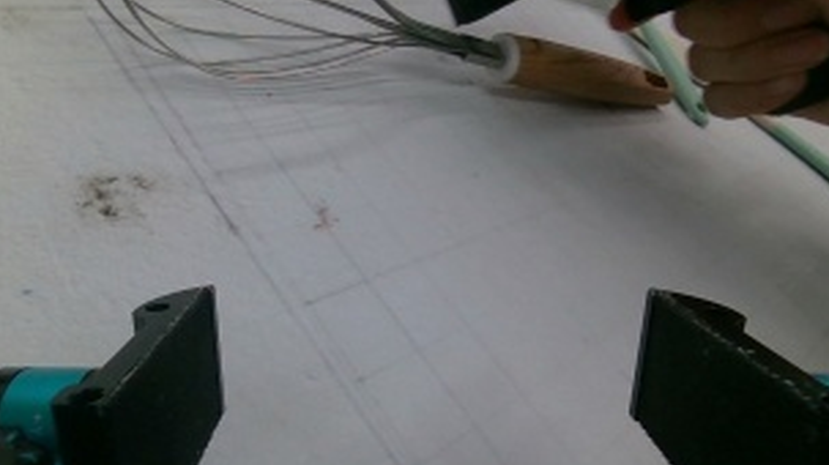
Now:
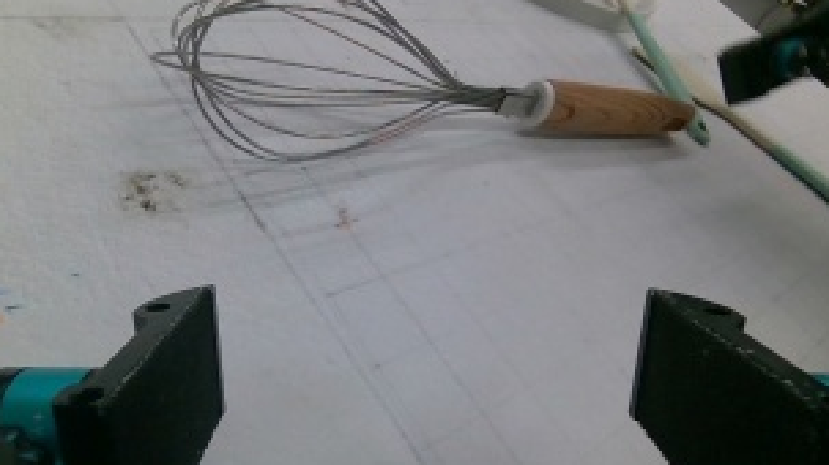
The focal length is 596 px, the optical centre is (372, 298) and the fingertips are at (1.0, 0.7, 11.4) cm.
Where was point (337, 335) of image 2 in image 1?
[317, 347]
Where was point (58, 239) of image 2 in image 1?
[8, 253]
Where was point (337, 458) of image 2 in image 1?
out of view
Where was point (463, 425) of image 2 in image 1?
[455, 439]
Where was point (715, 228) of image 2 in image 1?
[716, 217]
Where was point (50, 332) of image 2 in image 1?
out of view
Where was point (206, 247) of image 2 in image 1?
[173, 256]
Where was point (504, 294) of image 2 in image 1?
[496, 294]
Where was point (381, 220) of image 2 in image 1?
[364, 218]
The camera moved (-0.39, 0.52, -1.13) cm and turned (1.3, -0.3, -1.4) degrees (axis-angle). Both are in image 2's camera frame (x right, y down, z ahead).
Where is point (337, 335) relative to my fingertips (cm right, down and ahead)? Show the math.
Match in image 1: (317, 347)
Lens distortion: small
Corrected for the turn = (317, 347) rotated by (-1.3, 0.3, 1.4) degrees = (319, 359)
Shift in y = 359 - 335 = 24 px
Pixels from centre = 359 - 298 = 61 px
Depth = (focal length × move down - pixels from centre × move ahead) / shift = (596 × 0.52 - 61 × (-1.13)) / 24 = (309.92 - (-68.93)) / 24 = 378.85 / 24 = 15.8 cm
Right of the camera = (x - centre x) × depth / focal length = (337 - 372) × 15.8 / 596 = -0.9 cm
Down from the camera = (y - centre y) × depth / focal length = (335 - 298) × 15.8 / 596 = 1.0 cm
From the fingertips = (right, down, depth) - fingertips = (-0.9, 1.0, 15.8) - (1.0, 0.7, 11.4) = (-1.9, 0.3, 4.4) cm
Is that point where the fingertips would close? no
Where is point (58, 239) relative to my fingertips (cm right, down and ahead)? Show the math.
Match in image 1: (8, 253)
Lens distortion: small
Corrected for the turn = (8, 253) rotated by (-1.3, 0.3, 1.4) degrees = (14, 258)
Shift in x = 14 - 58 = -44 px
Pixels from centre = 14 - 372 = -358 px
Depth = (focal length × move right - pixels from centre × move ahead) / shift = (596 × (-0.39) - (-358) × (-1.13)) / (-44) = (-232.44 - 404.54) / (-44) = -636.98 / (-44) = 14.5 cm
Right of the camera = (x - centre x) × depth / focal length = (58 - 372) × 14.5 / 596 = -7.6 cm
Down from the camera = (y - centre y) × depth / focal length = (239 - 298) × 14.5 / 596 = -1.4 cm
From the fingertips = (right, down, depth) - fingertips = (-7.6, -1.4, 14.5) - (1.0, 0.7, 11.4) = (-8.6, -2.1, 3.1) cm
Is that point where the fingertips would close? no
